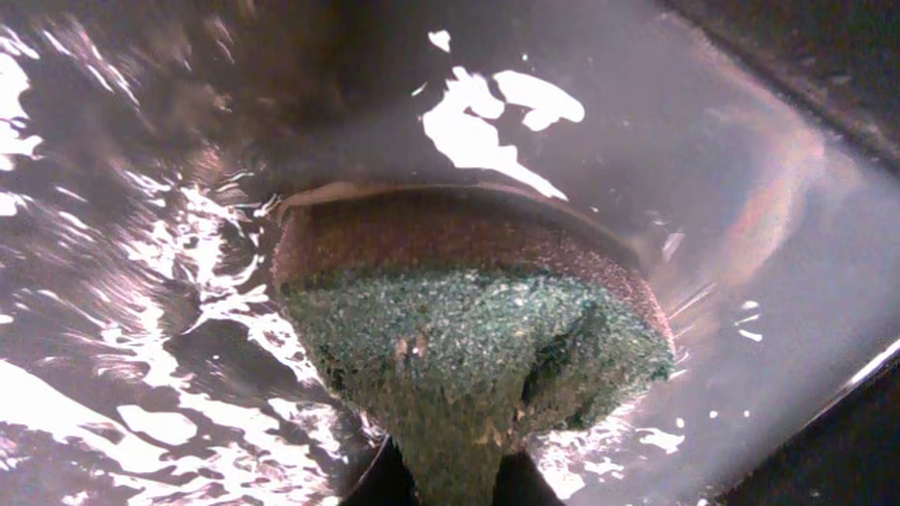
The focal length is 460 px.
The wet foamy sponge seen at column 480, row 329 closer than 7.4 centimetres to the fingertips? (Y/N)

Y

